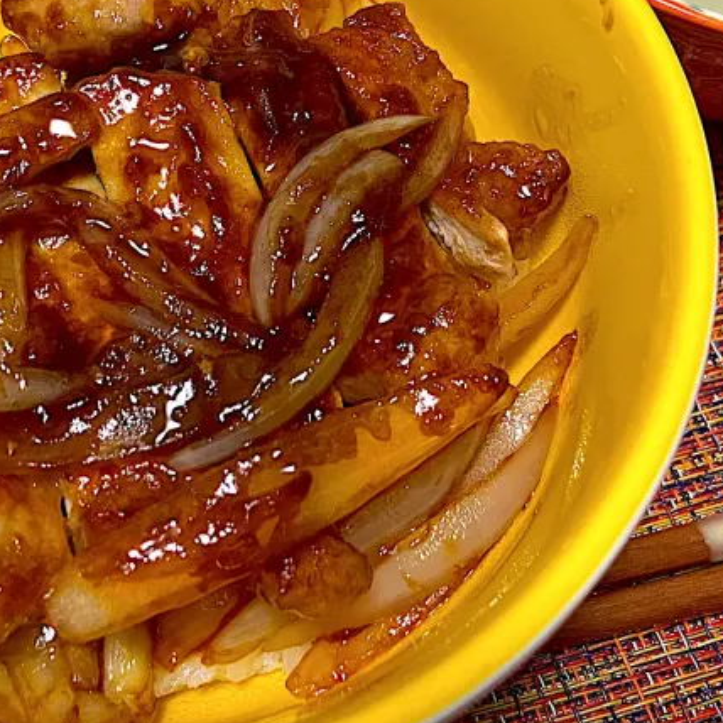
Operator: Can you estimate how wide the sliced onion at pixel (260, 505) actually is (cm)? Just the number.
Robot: 1.4
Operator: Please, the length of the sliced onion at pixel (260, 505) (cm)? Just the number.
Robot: 7.2
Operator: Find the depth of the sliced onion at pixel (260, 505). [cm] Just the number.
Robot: 24.5
